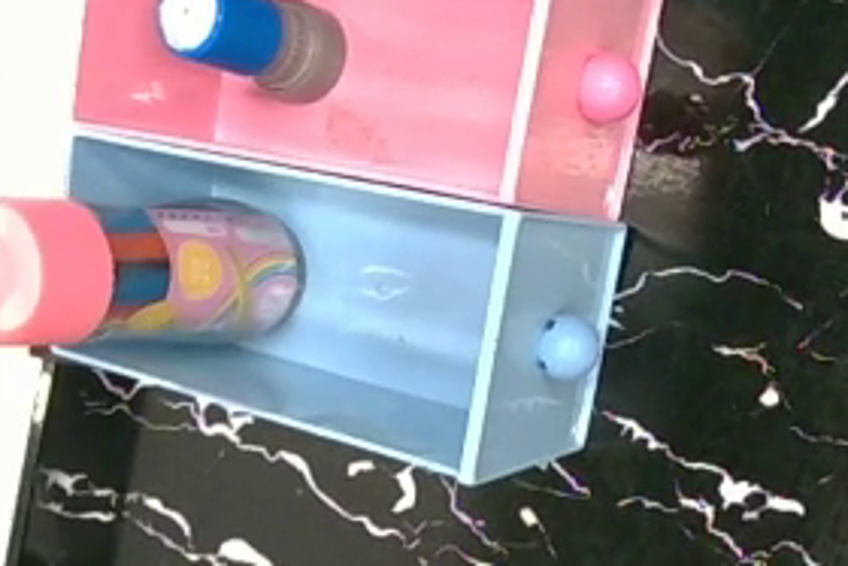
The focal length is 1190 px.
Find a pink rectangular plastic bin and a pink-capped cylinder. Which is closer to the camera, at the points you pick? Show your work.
Pink rectangular plastic bin: pixel (498, 25), depth: about 37.9 cm
Pink-capped cylinder: pixel (46, 270), depth: about 31.8 cm
Compare the depths: 31.8 < 37.9
Closer to the camera: pink-capped cylinder
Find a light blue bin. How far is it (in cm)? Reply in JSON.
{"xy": [437, 301], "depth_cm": 39.9}
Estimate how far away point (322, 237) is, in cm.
41.6
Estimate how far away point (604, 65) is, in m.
0.324
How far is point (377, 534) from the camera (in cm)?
42.4
